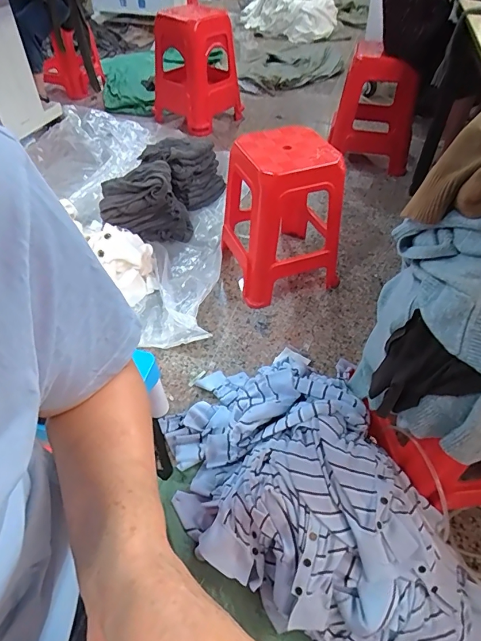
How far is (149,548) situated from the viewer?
8.85 inches

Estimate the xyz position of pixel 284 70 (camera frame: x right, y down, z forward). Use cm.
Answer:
(27.4, -155.8, 254.8)

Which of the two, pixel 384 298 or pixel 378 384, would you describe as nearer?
pixel 378 384

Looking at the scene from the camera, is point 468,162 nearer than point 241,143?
Yes

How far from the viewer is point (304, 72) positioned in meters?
2.518

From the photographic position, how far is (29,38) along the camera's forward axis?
1.909 meters

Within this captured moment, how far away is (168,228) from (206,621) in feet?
4.863

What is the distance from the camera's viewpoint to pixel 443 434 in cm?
72.0

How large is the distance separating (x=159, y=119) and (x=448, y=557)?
2210 mm

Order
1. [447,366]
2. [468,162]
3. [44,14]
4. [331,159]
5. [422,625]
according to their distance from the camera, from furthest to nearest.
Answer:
[44,14] > [331,159] > [422,625] > [447,366] > [468,162]

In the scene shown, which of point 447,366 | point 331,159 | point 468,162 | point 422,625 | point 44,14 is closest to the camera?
point 468,162

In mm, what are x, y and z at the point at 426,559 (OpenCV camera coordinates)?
(352, 451, 773)

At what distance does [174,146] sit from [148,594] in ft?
5.399

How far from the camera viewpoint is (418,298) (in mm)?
694

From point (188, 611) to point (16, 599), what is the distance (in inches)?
6.65

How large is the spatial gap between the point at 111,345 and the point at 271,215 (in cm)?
94.5

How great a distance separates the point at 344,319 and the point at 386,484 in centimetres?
64.3

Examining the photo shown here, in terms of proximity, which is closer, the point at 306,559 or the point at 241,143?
the point at 306,559

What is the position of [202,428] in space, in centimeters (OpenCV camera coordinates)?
(-9.9, 28.5, 107.3)

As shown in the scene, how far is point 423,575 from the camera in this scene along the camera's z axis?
2.514 ft

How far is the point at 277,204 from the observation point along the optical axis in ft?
3.765

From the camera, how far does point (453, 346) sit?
2.080 ft

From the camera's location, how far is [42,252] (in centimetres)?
20.6
